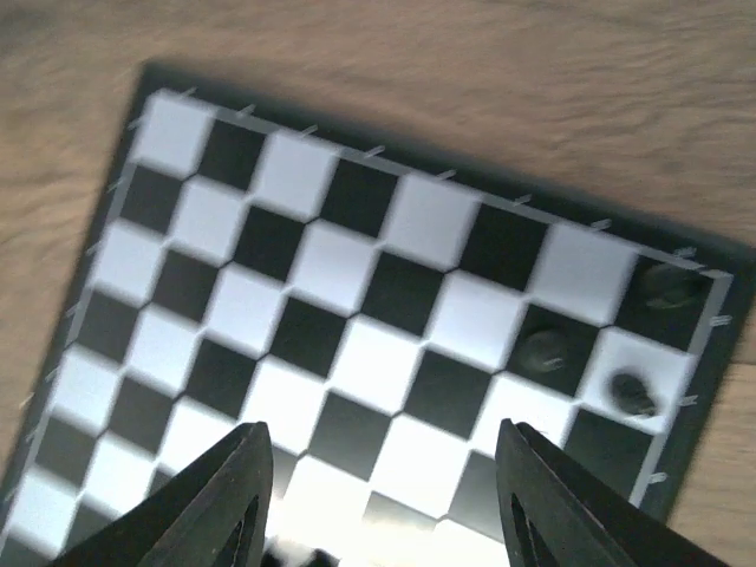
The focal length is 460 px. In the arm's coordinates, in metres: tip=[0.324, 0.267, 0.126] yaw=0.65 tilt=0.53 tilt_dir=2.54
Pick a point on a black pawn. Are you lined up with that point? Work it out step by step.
Black pawn: at (631, 396)
Where the gripper would land: (425, 382)
Offset right in the image ≈ 0.077 m
Offset up in the image ≈ -0.002 m
Image right, in the arm's axes = (cos(yaw), sin(yaw)) = (cos(0.65), sin(0.65)) = (0.796, 0.605)
Image up, in the arm's axes = (-sin(yaw), cos(yaw)) = (-0.605, 0.796)
Move = offset right × image right + offset up × image up = 0.077 × (0.796, 0.605) + (-0.002) × (-0.605, 0.796) = (0.063, 0.045) m
Goal = tip + move = (0.324, 0.267) + (0.063, 0.045) = (0.387, 0.312) m
Distance to move = √(0.063² + 0.045²) = 0.077 m
Lined up (within 0.02 m)? 0.077 ≥ 0.02, so no
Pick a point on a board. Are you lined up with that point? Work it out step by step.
Board: at (373, 294)
Where the gripper would land: (425, 382)
Offset right in the image ≈ -0.021 m
Offset up in the image ≈ 0.036 m
Image right, in the arm's axes = (cos(yaw), sin(yaw)) = (cos(0.65), sin(0.65)) = (0.796, 0.605)
Image up, in the arm's axes = (-sin(yaw), cos(yaw)) = (-0.605, 0.796)
Move = offset right × image right + offset up × image up = -0.021 × (0.796, 0.605) + 0.036 × (-0.605, 0.796) = (-0.038, 0.016) m
Goal = tip + move = (0.324, 0.267) + (-0.038, 0.016) = (0.286, 0.283) m
Distance to move = √((-0.038)² + 0.016²) = 0.041 m
Lined up (within 0.02 m)? 0.041 ≥ 0.02, so no
